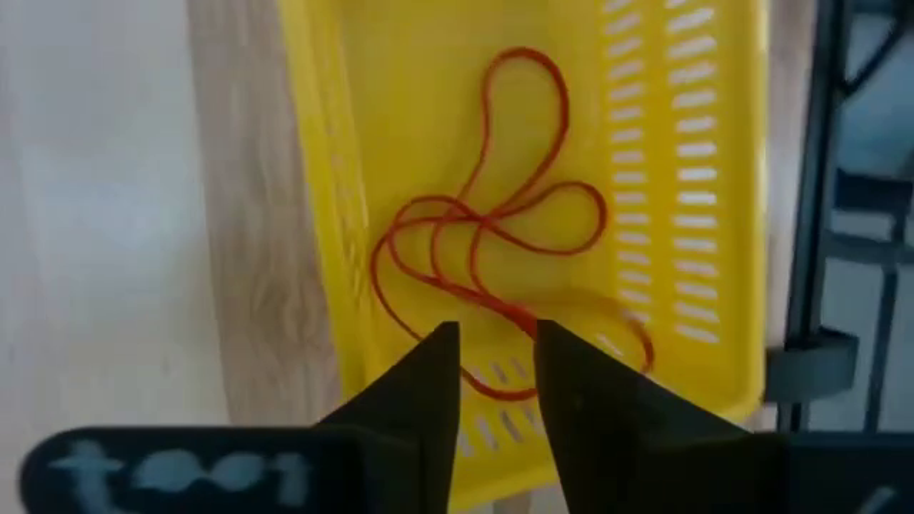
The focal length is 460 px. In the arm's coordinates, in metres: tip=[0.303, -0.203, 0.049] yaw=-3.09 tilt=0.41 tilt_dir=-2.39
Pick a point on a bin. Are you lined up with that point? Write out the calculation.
Bin: pixel (714, 186)
Where the gripper would land: (444, 306)
Gap right in the image ≈ 0.064 m
Gap up in the image ≈ 0.038 m
Image right, in the arm's axes = (cos(yaw), sin(yaw)) = (cos(-3.09), sin(-3.09)) = (-0.999, -0.052)
Image up, in the arm's axes = (-sin(yaw), cos(yaw)) = (0.052, -0.999)
Move = gap right × image right + gap up × image up = 0.064 × (-0.999, -0.052) + 0.038 × (0.052, -0.999) = (-0.062, -0.041) m
New position = tip + move = (0.303, -0.203) + (-0.062, -0.041) = (0.241, -0.244) m
Length of the move = √((-0.062)² + (-0.041)²) = 0.074 m
Lined up (within 0.02 m)? 0.074 ≥ 0.02, so no
